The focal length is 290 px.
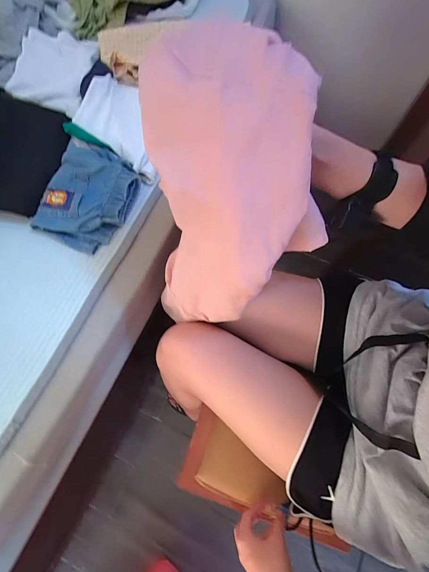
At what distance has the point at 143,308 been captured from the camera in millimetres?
547

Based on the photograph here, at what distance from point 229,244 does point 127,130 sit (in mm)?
394

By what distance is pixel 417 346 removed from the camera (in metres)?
0.385

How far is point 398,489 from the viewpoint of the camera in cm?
33.4

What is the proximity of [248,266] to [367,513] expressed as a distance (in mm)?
344

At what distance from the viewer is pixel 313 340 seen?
465 millimetres

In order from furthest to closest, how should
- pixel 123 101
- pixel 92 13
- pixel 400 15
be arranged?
pixel 400 15 > pixel 92 13 > pixel 123 101

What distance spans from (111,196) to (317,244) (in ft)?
1.129

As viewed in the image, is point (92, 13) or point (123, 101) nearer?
point (123, 101)

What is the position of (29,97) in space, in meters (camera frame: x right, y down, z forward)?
(-0.384, -0.386, 0.610)

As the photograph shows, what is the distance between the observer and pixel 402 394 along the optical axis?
1.173ft

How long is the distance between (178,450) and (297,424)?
2.075ft

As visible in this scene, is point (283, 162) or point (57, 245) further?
point (57, 245)

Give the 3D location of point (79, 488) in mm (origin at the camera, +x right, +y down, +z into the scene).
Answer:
(-389, 582, 791)

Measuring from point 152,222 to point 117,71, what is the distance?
0.322 meters

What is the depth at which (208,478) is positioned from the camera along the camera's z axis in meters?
0.491

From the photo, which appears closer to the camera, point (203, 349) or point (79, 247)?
point (203, 349)

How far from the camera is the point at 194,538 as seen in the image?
0.820 m

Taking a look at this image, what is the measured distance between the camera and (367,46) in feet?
2.659

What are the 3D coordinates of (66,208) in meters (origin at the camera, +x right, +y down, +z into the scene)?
(-0.258, -0.132, 0.506)

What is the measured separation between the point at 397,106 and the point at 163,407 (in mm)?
1222

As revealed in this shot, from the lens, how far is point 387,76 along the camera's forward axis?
0.911m

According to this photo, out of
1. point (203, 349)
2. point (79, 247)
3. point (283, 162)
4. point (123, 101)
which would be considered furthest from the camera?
point (123, 101)
